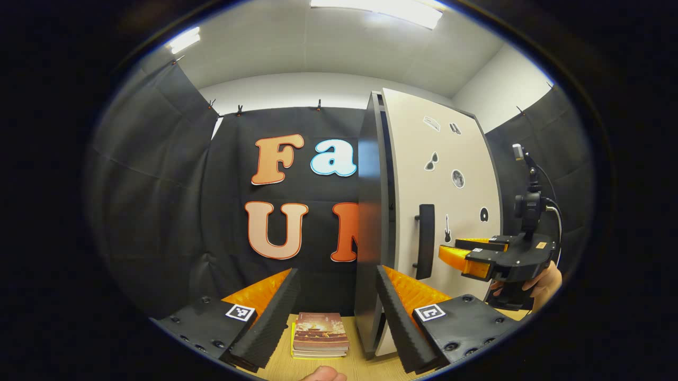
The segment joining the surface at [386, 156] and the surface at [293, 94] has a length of 1.95 metres.
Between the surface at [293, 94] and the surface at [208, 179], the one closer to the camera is the surface at [208, 179].
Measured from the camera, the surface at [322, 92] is 1.73 metres away.
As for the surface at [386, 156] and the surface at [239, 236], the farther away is the surface at [239, 236].
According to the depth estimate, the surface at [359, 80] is 1.80 metres from the camera.
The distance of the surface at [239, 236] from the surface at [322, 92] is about 1.94 metres.
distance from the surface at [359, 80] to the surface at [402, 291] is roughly 2.49 metres
